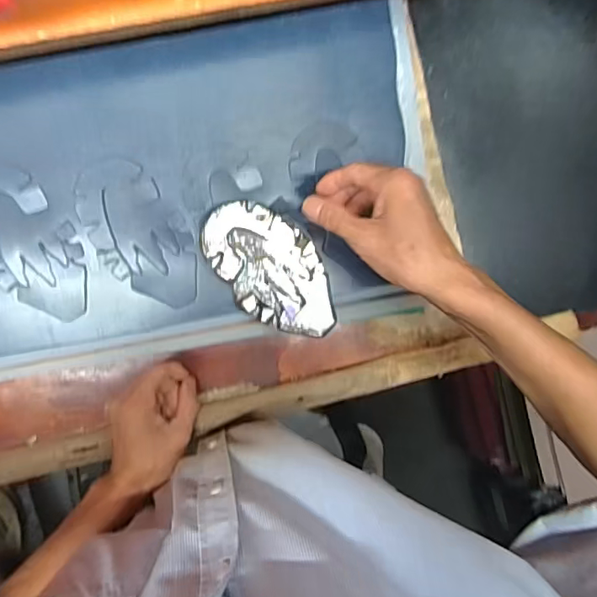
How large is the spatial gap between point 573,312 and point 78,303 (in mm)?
546

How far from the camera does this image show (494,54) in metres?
0.59

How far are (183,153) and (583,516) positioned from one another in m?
0.45

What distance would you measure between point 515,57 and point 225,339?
45.3 centimetres

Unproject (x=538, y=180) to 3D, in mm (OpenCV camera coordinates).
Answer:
(272, -133, 593)

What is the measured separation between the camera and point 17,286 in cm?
49.6

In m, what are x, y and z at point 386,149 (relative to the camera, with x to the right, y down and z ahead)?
(0.090, -0.152, 0.534)

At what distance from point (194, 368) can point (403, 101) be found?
1.168ft

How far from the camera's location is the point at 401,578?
0.979 feet

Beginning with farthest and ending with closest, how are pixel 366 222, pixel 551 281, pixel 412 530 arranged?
pixel 551 281, pixel 366 222, pixel 412 530

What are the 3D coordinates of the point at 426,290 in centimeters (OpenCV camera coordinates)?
(9.7, -0.6, 39.5)

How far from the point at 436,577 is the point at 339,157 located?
1.249 ft

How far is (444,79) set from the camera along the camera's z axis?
0.58 metres

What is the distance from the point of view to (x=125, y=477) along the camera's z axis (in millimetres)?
481

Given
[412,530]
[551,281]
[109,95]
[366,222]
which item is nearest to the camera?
[412,530]

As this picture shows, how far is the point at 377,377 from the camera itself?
1.915 ft

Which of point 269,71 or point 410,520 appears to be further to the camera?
point 269,71

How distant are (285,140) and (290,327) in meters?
0.18

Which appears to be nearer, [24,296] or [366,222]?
[366,222]

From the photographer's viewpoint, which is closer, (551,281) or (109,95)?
(109,95)

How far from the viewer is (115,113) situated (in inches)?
19.13

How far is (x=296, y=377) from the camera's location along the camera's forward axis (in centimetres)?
58.0

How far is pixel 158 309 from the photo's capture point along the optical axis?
51.7 centimetres
